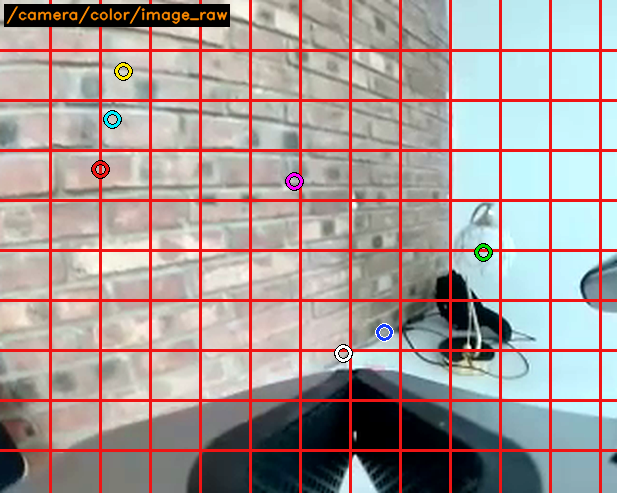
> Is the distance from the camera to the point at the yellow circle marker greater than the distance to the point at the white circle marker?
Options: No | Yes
No
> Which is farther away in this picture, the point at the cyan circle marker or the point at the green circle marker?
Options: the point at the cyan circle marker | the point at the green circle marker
the point at the green circle marker
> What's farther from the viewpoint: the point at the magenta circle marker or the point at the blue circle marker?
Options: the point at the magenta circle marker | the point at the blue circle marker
the point at the blue circle marker
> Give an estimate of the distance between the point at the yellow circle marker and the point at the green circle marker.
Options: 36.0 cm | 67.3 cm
67.3 cm
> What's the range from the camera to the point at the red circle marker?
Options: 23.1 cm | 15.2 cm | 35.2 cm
35.2 cm
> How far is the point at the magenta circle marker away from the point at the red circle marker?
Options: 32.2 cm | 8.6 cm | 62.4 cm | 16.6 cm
32.2 cm
